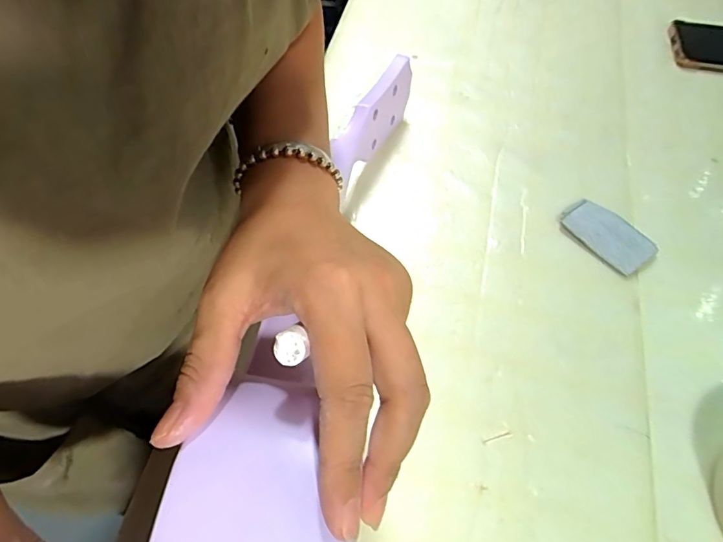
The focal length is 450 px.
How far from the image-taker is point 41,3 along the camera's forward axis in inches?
4.20

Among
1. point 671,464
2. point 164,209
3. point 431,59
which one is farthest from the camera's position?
point 431,59

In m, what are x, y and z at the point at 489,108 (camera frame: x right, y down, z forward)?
(0.132, -0.168, 0.463)

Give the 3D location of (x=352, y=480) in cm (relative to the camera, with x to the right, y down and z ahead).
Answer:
(-0.3, 6.5, 14.0)

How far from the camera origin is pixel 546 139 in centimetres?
45.9

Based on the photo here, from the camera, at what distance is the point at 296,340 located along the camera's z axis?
154 millimetres

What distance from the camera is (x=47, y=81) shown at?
11.3 cm

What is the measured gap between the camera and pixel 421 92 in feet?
1.593

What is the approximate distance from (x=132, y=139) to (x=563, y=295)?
33.0cm

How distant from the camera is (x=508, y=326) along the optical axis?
0.348 meters

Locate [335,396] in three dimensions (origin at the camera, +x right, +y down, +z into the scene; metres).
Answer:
(-0.008, 0.040, 0.143)

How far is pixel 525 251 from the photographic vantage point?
1.252 feet

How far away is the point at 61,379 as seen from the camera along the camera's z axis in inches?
8.18

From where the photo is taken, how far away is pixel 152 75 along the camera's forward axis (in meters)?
0.129

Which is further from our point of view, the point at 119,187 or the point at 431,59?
the point at 431,59

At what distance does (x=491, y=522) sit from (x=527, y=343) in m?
0.125

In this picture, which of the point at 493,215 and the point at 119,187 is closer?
the point at 119,187

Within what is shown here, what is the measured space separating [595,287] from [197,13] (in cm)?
34.2

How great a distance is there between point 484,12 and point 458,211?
32.0 centimetres

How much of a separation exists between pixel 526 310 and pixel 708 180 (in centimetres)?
28.2

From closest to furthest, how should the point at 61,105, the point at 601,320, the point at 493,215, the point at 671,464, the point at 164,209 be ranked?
the point at 61,105
the point at 164,209
the point at 671,464
the point at 601,320
the point at 493,215

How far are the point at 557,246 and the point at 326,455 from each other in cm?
30.8
